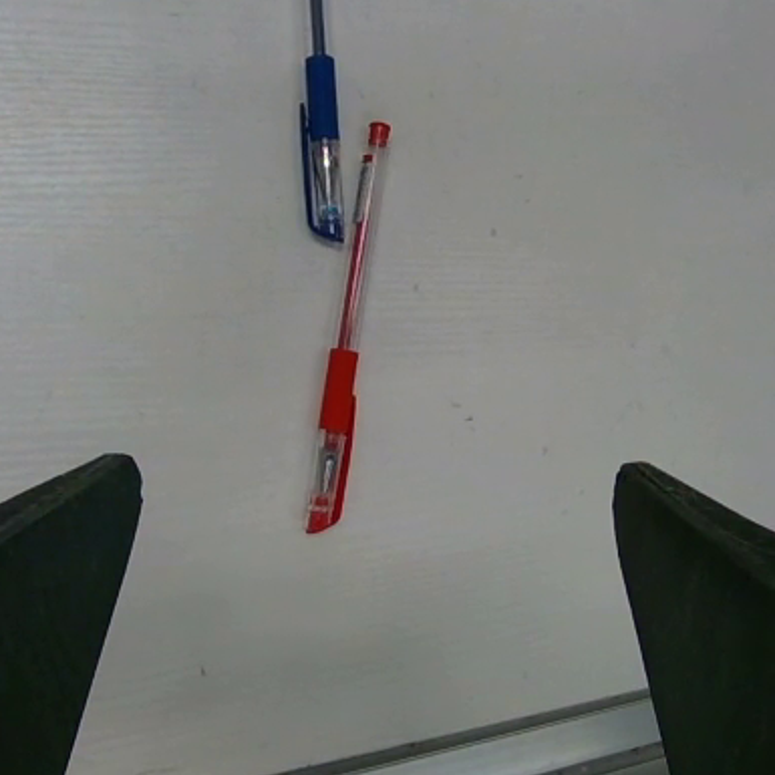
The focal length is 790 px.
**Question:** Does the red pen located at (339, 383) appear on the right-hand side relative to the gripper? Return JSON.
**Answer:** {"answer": false}

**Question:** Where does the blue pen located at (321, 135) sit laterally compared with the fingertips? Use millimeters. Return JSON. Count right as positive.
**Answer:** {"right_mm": -23}

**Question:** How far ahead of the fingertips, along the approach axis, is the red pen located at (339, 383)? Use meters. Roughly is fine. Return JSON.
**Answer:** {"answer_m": 0.10}

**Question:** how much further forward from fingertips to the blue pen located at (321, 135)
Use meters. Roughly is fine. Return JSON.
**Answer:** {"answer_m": 0.16}

